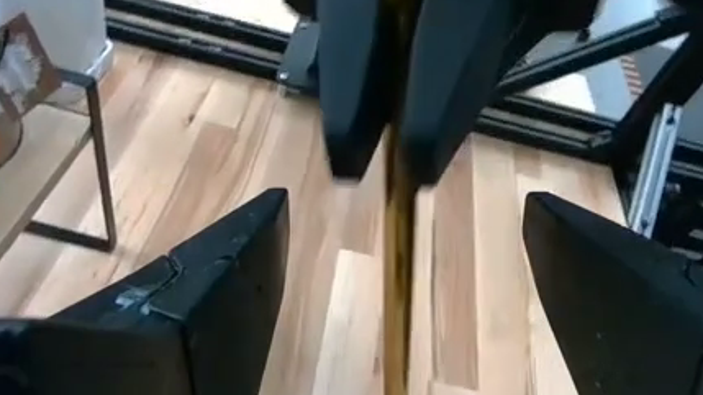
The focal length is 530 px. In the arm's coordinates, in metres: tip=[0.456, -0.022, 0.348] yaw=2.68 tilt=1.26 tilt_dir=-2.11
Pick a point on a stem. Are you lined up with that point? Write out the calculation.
Stem: pixel (400, 177)
Where the gripper would land if lowered vertically: (411, 224)
Offset right in the image ~ -0.013 m
Offset up in the image ~ -0.023 m (measured parallel to the ground, though from here the point appears above the landing spot)
Image right, in the arm's axes = (cos(yaw), sin(yaw)) = (cos(2.68), sin(2.68)) = (-0.895, 0.445)
Image up, in the arm's axes = (-sin(yaw), cos(yaw)) = (-0.445, -0.895)
Move = offset right * image right + offset up * image up = -0.013 * (-0.895, 0.445) + (-0.023) * (-0.445, -0.895) = (0.022, 0.015) m
Goal = tip + move = (0.456, -0.022) + (0.022, 0.015) = (0.478, -0.007) m
Length of the move = sqrt(0.022**2 + 0.015**2) = 0.027 m
Lined up (within 0.02 m)? 0.027 >= 0.02, so no
